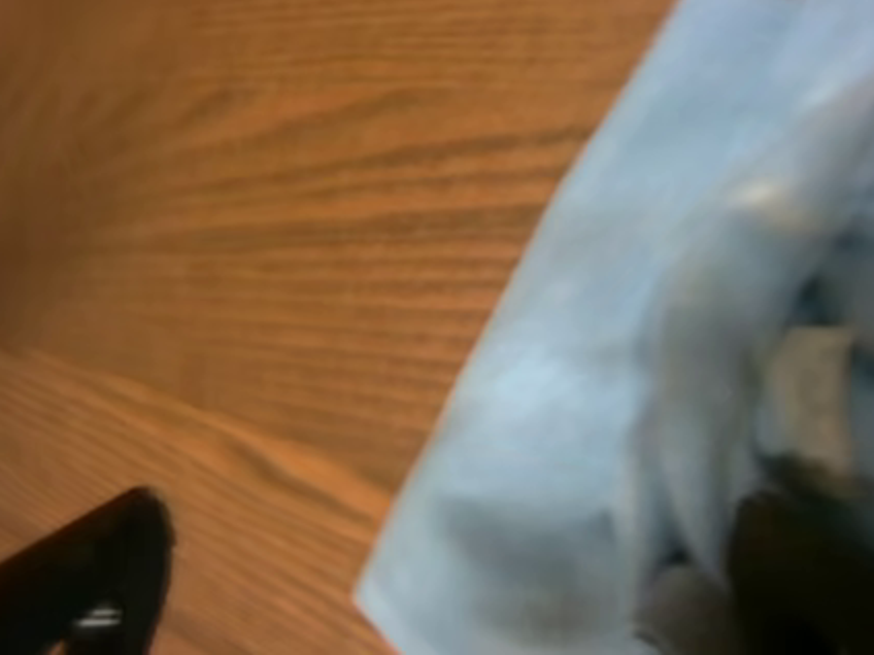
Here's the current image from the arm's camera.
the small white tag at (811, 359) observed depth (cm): 14
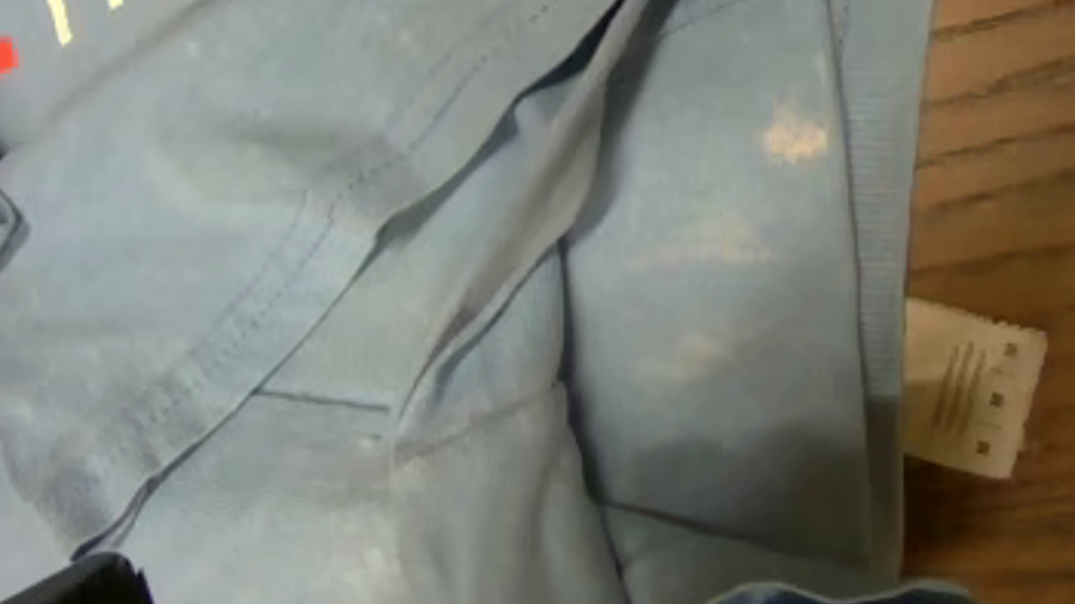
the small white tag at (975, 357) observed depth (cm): 17
